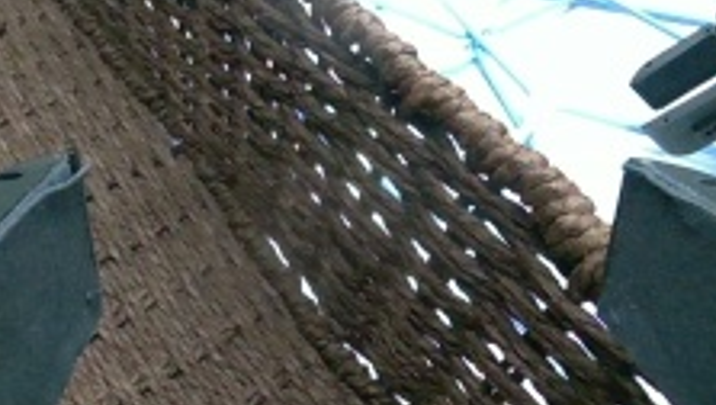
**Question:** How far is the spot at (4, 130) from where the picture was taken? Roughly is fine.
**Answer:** 27 centimeters

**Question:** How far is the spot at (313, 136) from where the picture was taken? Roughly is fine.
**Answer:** 19 centimeters

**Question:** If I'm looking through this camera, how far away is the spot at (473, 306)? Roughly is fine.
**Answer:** 17 centimeters

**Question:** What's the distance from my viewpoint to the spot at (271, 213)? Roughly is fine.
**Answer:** 24 centimeters

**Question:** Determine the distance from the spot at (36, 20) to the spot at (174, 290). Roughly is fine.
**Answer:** 15 centimeters

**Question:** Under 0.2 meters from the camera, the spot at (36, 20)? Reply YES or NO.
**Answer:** NO

